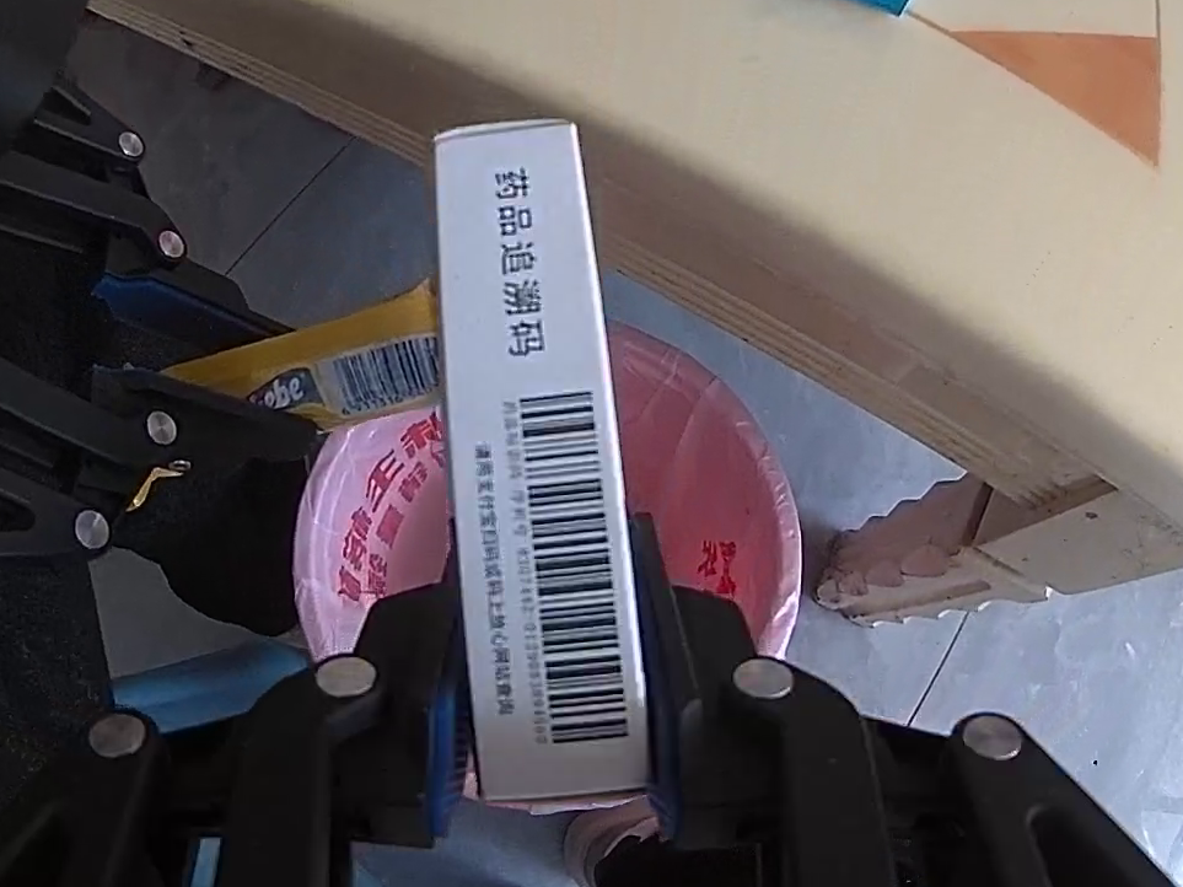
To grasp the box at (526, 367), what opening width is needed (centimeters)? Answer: 1.9 centimeters
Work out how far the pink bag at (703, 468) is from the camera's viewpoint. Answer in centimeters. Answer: 43.4 centimeters
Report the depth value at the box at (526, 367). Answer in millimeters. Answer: 88 millimeters
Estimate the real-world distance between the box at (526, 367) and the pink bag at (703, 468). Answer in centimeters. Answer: 36.4 centimeters
